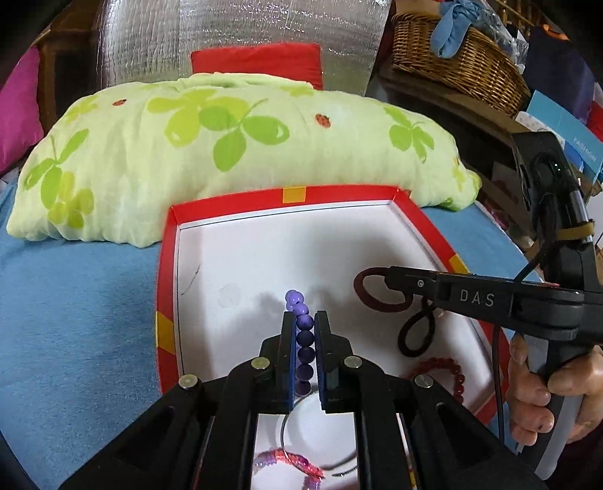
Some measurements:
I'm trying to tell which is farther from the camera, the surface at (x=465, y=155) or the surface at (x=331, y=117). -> The surface at (x=465, y=155)
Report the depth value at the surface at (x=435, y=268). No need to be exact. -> Approximately 222 mm
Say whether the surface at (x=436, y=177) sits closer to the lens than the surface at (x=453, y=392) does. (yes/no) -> No
